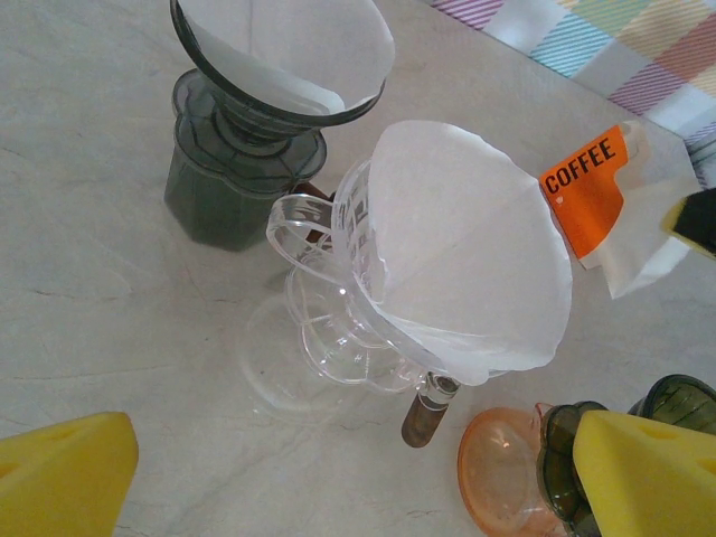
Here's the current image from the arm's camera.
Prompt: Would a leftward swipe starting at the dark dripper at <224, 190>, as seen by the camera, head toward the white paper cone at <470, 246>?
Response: no

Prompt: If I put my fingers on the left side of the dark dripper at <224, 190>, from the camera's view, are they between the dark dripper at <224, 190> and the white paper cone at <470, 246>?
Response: no

